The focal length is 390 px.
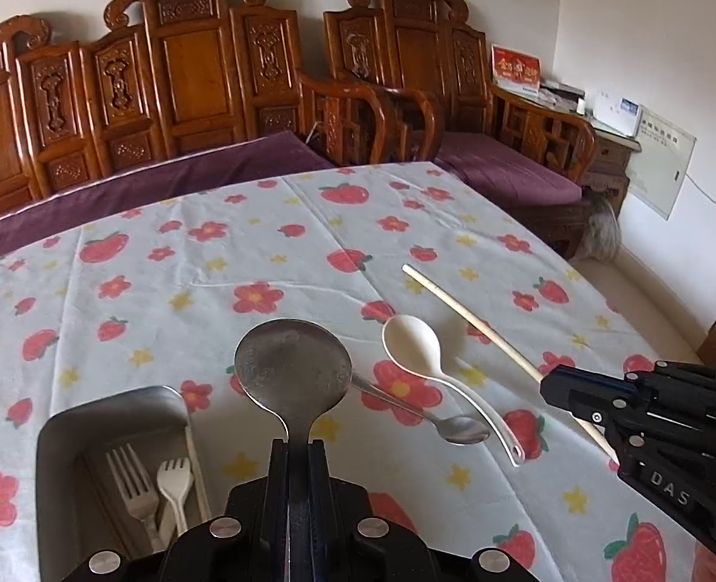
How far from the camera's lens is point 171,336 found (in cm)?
35.4

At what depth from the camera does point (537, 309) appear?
1.444ft

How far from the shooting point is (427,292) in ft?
1.441

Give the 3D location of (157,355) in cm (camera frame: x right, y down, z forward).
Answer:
(-19.1, 5.8, 33.3)

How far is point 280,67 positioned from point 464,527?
1.316m

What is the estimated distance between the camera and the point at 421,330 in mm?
362

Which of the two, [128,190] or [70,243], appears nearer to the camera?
[70,243]

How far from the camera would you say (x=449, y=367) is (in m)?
0.355

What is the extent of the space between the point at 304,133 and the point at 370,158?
0.452 metres

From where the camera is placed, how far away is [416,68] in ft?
4.297

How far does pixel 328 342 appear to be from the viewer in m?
0.145

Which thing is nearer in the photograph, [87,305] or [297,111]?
[87,305]

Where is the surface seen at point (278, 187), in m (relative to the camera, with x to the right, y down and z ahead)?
(-0.127, -0.176, 0.632)

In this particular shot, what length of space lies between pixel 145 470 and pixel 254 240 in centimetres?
33.1

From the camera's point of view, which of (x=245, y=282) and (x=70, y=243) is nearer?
(x=245, y=282)

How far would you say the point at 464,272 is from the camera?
1.567 feet

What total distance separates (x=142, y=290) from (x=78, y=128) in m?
0.944

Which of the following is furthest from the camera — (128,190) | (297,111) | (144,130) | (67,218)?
(297,111)

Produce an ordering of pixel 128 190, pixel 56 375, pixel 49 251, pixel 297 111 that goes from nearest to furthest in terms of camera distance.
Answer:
pixel 56 375, pixel 49 251, pixel 128 190, pixel 297 111

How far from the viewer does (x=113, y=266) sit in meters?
0.441

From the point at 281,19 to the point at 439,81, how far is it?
63.6cm

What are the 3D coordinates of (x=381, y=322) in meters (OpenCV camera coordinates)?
(0.024, 0.031, 0.392)

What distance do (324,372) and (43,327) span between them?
1.348ft
